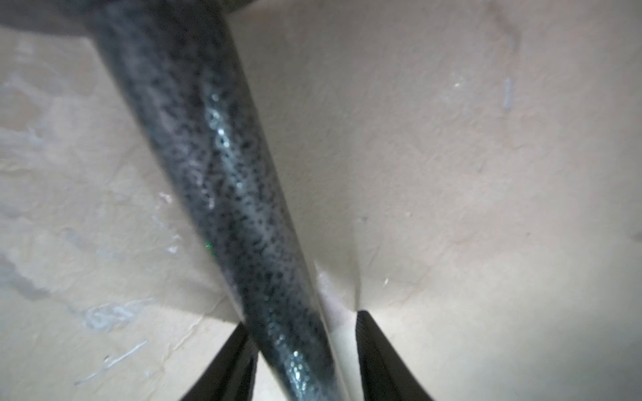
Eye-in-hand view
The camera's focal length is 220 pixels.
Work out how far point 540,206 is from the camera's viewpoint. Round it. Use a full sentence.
In this image, the depth of point 540,206 is roughly 9 cm.

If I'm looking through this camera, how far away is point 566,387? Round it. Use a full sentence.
The distance from the camera to point 566,387 is 14 cm.

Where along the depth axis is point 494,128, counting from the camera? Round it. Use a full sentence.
Point 494,128 has a depth from the camera of 7 cm.

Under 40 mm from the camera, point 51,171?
No.

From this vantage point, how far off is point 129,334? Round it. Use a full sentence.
The distance between the lens and point 129,334 is 9 cm.

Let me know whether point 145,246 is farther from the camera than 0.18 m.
No.

